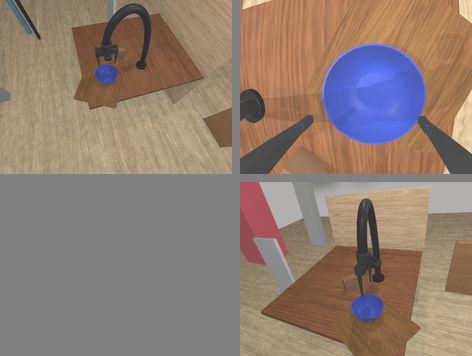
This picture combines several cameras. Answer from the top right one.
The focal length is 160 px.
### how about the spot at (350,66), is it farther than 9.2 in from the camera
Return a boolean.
true

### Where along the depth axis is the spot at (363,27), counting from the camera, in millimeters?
Roughly 310 mm.

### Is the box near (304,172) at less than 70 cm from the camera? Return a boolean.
true

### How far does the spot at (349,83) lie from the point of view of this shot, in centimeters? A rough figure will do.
Looks like 32 cm.

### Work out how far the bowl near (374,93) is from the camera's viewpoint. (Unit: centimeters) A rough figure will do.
About 33 cm.

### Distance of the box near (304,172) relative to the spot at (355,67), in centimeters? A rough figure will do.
They're about 26 cm apart.

